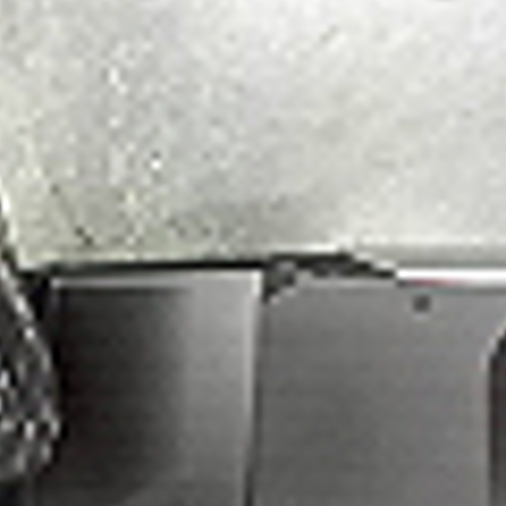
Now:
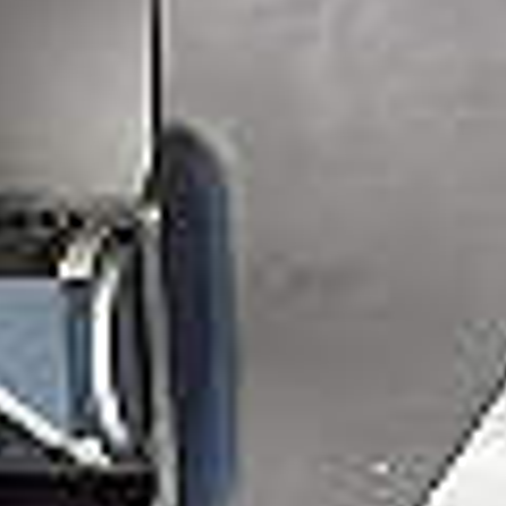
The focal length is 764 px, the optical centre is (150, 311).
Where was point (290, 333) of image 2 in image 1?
out of view
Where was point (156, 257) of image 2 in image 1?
out of view
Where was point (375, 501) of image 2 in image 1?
out of view
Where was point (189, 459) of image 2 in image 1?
out of view
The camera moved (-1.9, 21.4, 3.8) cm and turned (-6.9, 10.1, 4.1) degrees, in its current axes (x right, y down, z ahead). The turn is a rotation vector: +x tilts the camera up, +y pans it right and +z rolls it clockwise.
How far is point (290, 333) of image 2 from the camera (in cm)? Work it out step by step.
In image 1: out of view, so can't triangulate
Depth ≈ 38.8 cm
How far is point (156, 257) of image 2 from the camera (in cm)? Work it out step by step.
In image 1: out of view, so can't triangulate
Depth ≈ 37.1 cm
